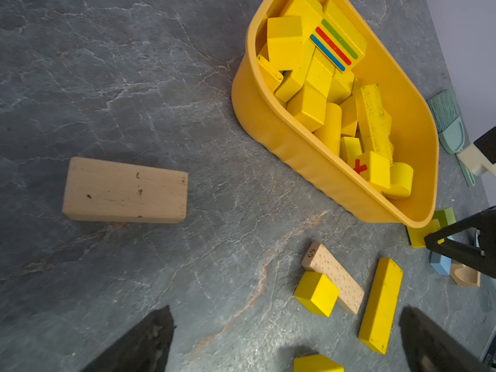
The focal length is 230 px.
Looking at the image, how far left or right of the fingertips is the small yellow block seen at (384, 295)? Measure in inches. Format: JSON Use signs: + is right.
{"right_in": 5}

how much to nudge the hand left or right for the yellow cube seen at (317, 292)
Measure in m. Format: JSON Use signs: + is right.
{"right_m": 0.03}

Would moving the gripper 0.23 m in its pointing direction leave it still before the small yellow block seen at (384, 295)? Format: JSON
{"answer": false}

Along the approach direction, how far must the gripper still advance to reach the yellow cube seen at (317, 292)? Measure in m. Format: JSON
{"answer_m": 0.08}

